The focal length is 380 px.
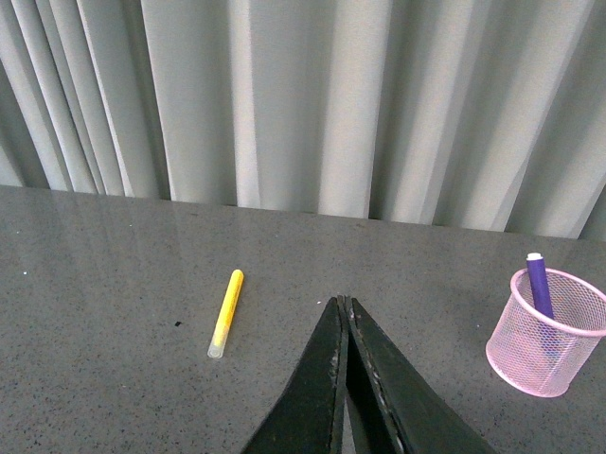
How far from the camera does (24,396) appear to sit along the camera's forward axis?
342 mm

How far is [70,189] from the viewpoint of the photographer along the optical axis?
691 millimetres

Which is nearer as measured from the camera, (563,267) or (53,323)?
(53,323)

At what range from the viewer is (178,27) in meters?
0.51

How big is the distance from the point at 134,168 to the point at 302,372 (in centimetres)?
65.9

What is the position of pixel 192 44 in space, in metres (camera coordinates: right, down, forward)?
(-0.157, -0.267, 0.533)

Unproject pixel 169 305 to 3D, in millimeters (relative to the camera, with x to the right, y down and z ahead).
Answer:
(-159, 88, 451)

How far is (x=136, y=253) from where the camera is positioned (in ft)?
1.78

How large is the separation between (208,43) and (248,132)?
0.14 m

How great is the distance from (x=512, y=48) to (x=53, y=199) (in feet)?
2.54

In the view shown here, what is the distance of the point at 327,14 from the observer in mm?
507

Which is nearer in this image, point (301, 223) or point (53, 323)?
point (53, 323)

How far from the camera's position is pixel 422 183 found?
60.7 cm

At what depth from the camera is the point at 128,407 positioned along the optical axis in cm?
33.7

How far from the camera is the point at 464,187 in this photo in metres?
0.65

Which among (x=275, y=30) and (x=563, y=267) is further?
(x=563, y=267)

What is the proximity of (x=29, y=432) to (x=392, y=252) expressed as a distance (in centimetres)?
47.1
